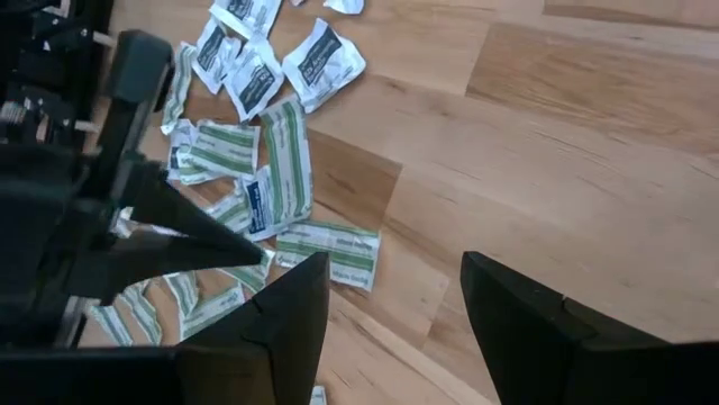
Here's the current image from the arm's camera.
After swapping the green-white strip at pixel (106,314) with the white sachet at pixel (322,65), is the white sachet at pixel (322,65) on the right or left side of the green-white strip, as seen by the camera?
left
From which side of the photo should a sideways-moving cover start so that the white sachet at pixel (322,65) stays visible longer than the green-white strip, left or right?
left
Going from the bottom of the image toward the top, which do you get to later: the green-and-white strip sachet at pixel (351,243) or the green-white strip?
the green-and-white strip sachet
With y growing downward, would a filter keeping objects whose y is greater than the y of the green-white strip keep the white sachet at pixel (322,65)?
no
